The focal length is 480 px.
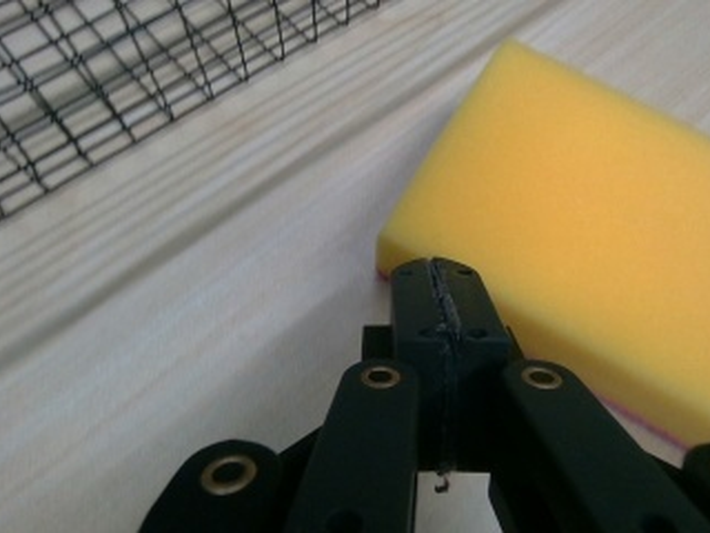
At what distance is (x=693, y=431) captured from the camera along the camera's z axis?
98 millimetres

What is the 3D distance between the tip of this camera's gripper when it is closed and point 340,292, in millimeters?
32

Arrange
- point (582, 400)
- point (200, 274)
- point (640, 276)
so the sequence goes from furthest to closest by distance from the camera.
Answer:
point (200, 274) → point (640, 276) → point (582, 400)

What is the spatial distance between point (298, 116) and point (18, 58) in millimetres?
91

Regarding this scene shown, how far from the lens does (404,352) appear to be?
0.077 metres

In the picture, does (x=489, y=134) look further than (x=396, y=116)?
No

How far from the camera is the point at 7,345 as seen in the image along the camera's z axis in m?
0.131

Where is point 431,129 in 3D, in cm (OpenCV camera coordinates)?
(2.5, -4.4, 15.6)

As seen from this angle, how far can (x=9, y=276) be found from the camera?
0.137m

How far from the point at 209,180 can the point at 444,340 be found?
9.9 cm

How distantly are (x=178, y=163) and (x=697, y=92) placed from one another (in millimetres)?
179

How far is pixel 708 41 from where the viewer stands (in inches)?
6.75

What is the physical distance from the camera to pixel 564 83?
0.145m

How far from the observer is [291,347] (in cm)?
13.1

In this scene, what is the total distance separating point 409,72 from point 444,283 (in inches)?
3.88

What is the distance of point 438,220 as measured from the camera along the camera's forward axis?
114 millimetres

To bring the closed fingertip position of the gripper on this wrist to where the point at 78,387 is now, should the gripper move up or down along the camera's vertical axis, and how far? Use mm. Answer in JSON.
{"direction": "down", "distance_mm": 23}

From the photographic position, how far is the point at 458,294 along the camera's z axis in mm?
89

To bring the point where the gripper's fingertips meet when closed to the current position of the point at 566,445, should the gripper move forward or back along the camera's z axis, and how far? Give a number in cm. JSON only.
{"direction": "back", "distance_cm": 5.7}

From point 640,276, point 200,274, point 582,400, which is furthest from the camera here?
point 200,274

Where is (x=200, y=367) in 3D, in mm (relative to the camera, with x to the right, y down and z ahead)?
(-40, 26, 129)

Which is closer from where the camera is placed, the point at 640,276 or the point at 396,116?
the point at 640,276

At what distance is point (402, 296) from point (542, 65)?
0.102 m

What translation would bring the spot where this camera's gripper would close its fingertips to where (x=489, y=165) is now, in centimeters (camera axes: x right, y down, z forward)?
(1.7, -3.4, 1.0)

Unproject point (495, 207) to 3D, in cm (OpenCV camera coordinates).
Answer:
(3.5, -1.4, 11.6)

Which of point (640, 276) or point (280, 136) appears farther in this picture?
point (280, 136)

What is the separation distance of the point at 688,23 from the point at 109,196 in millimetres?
214
